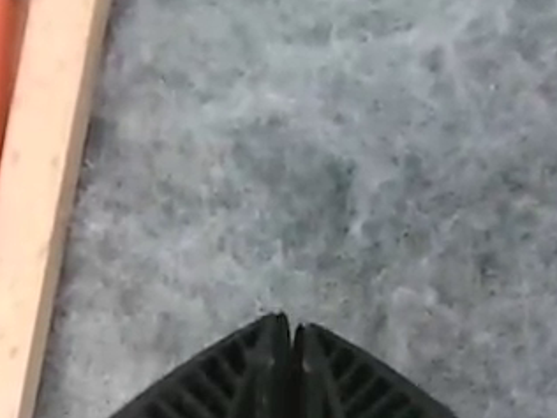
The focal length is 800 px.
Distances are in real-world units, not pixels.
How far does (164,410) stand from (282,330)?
29 millimetres

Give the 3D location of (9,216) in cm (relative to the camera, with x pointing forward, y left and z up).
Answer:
(12.7, 4.1, -0.1)

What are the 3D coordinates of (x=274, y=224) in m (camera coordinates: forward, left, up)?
(0.136, 0.001, -0.003)

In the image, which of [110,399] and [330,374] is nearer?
[330,374]

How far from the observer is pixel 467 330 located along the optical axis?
0.448ft

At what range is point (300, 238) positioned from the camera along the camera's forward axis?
0.14m

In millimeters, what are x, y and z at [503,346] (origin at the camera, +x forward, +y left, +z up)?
(137, -39, -24)

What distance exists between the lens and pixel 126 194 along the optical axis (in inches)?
5.34

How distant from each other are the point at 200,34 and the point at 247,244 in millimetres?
36

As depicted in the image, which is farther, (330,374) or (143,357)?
(143,357)

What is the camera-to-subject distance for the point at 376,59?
0.13 meters

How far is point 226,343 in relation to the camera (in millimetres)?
118

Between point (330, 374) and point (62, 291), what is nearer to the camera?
point (330, 374)

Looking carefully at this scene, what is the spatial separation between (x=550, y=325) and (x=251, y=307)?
0.170ft

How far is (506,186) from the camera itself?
134 millimetres

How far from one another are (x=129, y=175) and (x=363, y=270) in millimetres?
43

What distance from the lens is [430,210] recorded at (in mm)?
135

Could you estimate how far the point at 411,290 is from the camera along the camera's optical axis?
13.6 centimetres

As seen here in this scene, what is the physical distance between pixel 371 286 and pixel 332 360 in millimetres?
24

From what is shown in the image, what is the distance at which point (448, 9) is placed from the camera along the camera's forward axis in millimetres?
131
